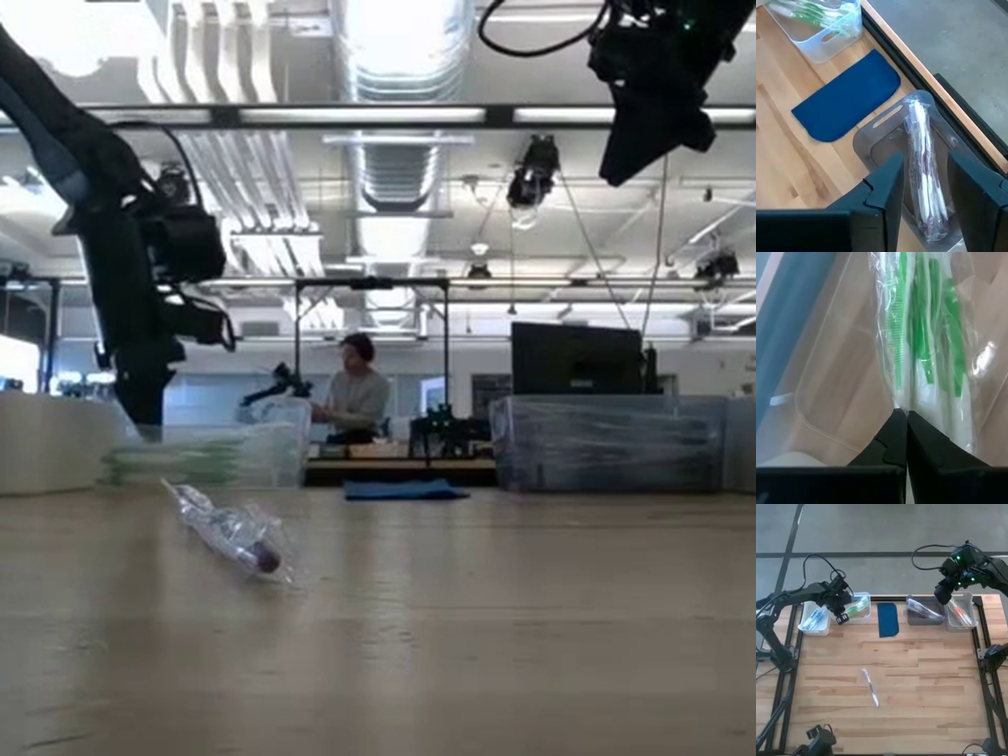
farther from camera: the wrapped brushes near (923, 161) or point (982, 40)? point (982, 40)
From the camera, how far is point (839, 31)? 16.6 inches
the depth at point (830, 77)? 17.8 inches
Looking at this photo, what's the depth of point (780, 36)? 19.3 inches
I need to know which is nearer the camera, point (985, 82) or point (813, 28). point (813, 28)
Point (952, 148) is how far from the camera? 14.3 inches
